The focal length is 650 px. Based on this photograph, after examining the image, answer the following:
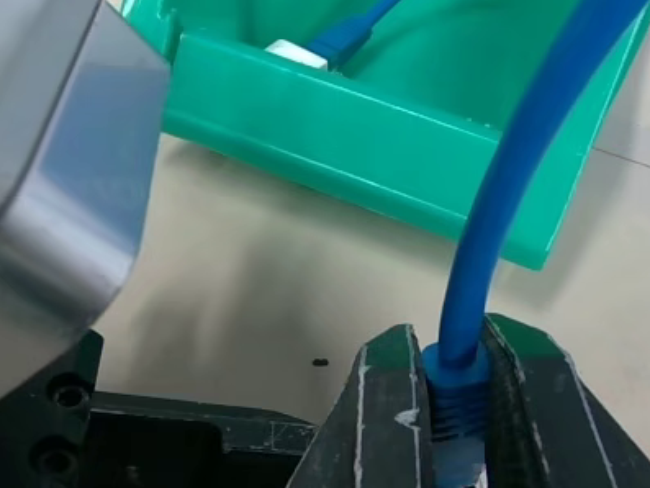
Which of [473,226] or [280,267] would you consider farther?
[280,267]

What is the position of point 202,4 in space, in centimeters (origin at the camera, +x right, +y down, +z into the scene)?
(-3.1, -6.2, 17.2)

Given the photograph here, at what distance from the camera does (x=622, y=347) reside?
16.2cm

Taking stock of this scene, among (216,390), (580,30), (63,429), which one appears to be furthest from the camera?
(216,390)

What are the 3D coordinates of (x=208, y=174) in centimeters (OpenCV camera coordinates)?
(-3.4, -2.0, 19.6)

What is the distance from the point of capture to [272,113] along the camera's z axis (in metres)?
0.167

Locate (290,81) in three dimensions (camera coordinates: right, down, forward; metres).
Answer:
(-0.008, -0.041, 0.165)

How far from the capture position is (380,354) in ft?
0.261

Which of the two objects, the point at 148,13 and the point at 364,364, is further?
the point at 148,13

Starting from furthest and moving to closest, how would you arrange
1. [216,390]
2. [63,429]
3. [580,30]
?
[216,390] > [63,429] > [580,30]

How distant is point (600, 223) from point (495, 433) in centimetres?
13.5

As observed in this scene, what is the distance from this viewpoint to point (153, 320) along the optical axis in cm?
16.5

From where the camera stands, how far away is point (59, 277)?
2.54 inches

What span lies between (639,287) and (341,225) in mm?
87

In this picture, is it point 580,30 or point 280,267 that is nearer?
point 580,30

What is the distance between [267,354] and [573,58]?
113mm

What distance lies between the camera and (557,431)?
0.065 meters

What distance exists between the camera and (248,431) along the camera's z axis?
0.391 feet

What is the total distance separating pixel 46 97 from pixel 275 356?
0.102m

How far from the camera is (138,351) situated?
16.0 centimetres

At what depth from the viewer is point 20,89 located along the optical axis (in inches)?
2.67

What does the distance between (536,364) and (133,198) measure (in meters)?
0.049
